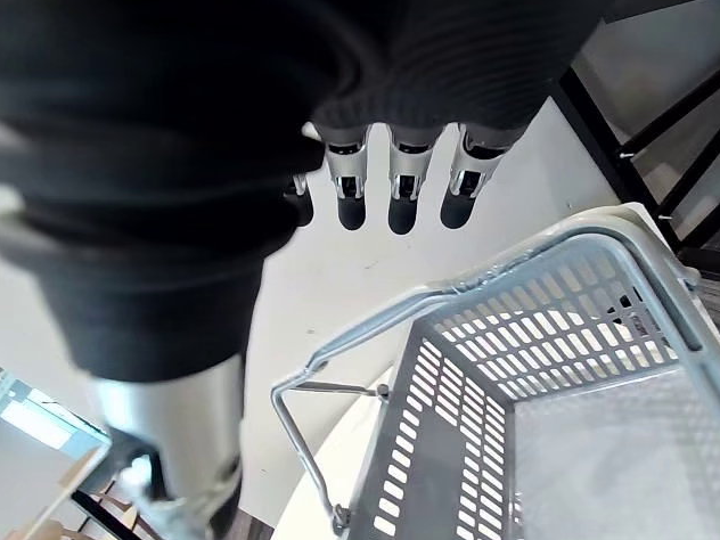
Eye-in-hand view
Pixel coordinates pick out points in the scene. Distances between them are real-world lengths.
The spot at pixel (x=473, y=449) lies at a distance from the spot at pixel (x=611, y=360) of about 169 millimetres.
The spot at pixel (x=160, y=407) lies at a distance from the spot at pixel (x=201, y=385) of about 9 millimetres.
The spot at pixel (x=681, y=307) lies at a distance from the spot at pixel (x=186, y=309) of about 219 millimetres.
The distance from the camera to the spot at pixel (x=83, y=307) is 56 millimetres.
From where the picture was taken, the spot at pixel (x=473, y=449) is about 368 millimetres away.
